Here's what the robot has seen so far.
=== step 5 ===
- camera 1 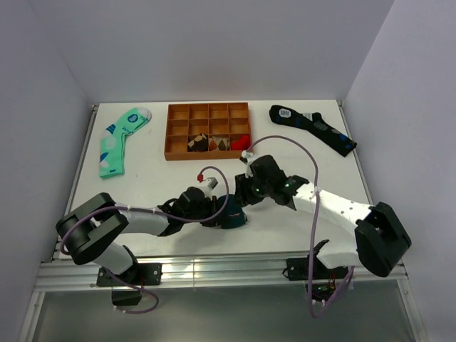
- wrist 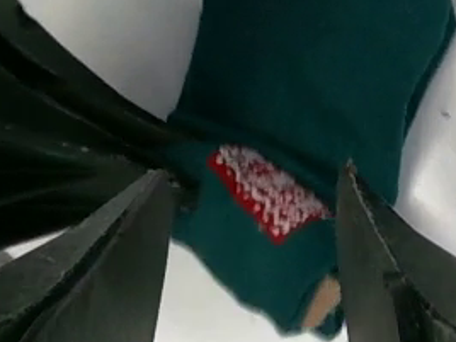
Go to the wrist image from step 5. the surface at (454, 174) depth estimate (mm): 209
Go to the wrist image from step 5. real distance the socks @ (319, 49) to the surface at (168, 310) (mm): 131
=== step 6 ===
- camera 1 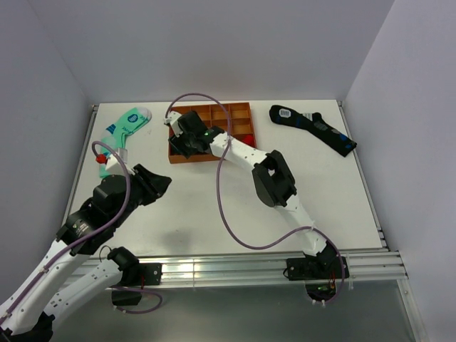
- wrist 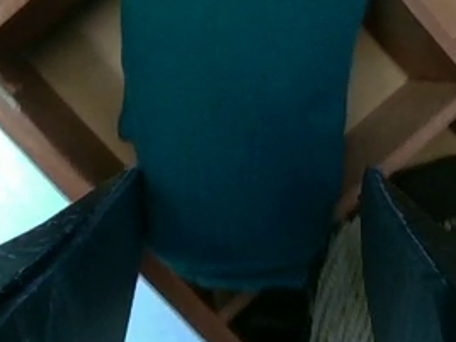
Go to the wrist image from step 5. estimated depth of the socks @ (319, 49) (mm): 209
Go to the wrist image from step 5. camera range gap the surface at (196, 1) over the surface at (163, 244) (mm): 90
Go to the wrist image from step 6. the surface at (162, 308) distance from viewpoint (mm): 207
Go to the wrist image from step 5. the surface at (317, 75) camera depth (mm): 211
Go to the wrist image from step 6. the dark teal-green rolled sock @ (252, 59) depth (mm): 130
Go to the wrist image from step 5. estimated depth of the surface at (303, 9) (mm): 209
